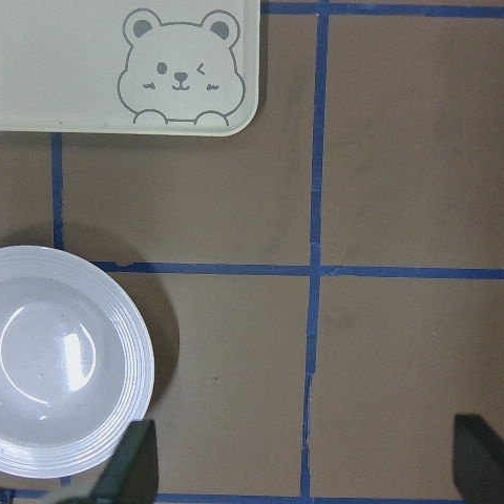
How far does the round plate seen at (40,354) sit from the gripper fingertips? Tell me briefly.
Roughly 39.4 centimetres.
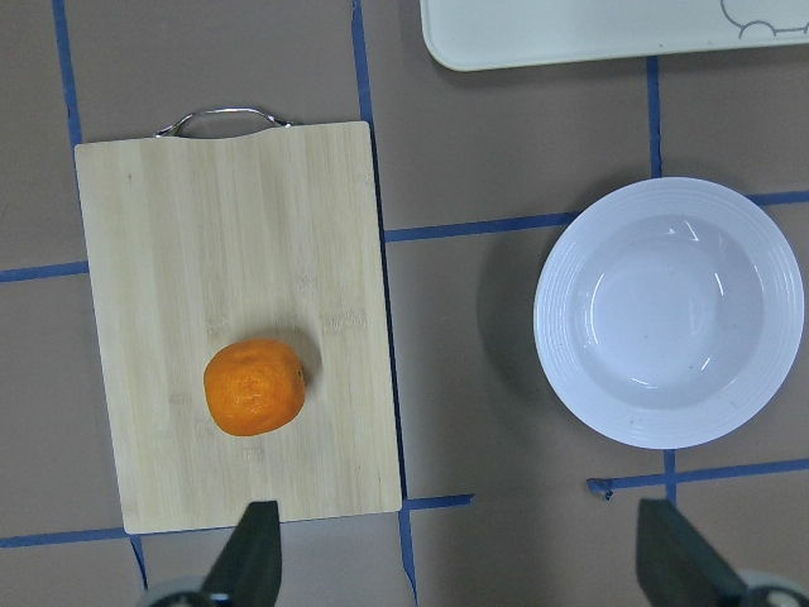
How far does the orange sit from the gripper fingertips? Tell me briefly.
Roughly 30.2 centimetres.
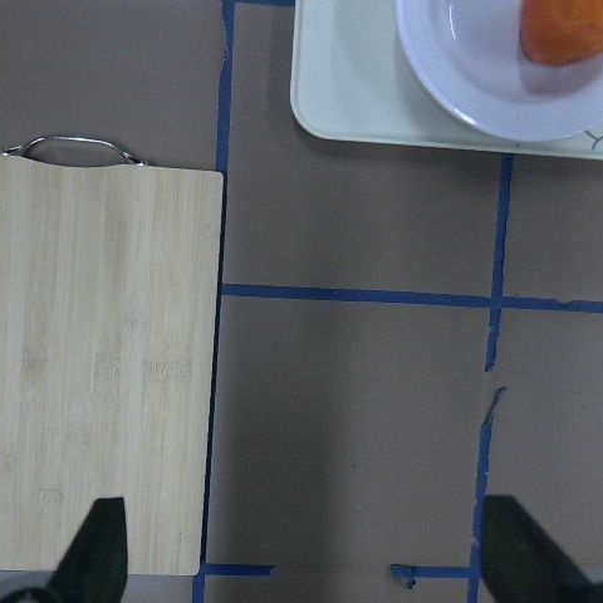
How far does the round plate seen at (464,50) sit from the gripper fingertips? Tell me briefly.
Roughly 44.8 centimetres.
